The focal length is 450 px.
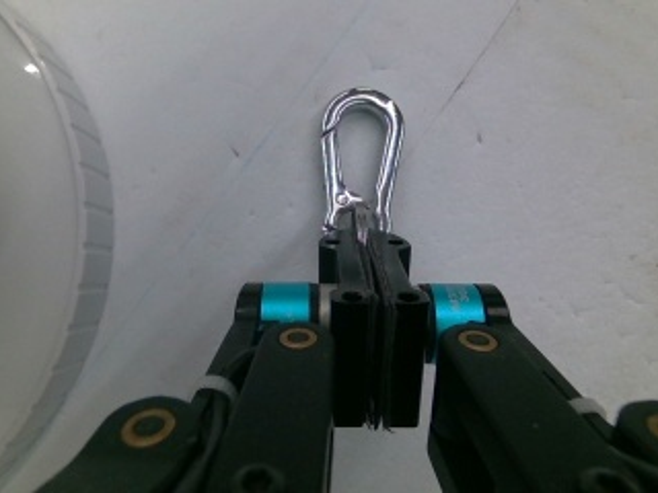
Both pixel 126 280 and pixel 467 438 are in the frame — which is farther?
pixel 126 280

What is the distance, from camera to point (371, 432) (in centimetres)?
12.0

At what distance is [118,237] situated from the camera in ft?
0.389

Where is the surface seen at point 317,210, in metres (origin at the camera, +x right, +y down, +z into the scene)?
(-0.003, -0.010, 0.124)

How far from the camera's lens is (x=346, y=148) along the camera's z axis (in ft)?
0.413

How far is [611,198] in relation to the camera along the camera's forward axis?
133 mm

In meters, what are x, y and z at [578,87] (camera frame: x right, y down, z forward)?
(0.074, -0.048, 0.134)

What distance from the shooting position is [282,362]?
67 millimetres

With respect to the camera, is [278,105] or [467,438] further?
[278,105]

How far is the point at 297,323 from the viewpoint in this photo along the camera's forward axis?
0.256ft

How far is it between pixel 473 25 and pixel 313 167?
64mm

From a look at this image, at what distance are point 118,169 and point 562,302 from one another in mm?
130

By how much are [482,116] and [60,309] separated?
0.408ft

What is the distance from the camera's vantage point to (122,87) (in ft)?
0.398

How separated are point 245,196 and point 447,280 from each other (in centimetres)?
6.1

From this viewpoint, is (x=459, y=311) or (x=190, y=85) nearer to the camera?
(x=459, y=311)

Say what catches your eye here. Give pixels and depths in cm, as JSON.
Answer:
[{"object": "carabiner", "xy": [364, 157], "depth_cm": 12.6}]

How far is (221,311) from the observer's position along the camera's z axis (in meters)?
0.119
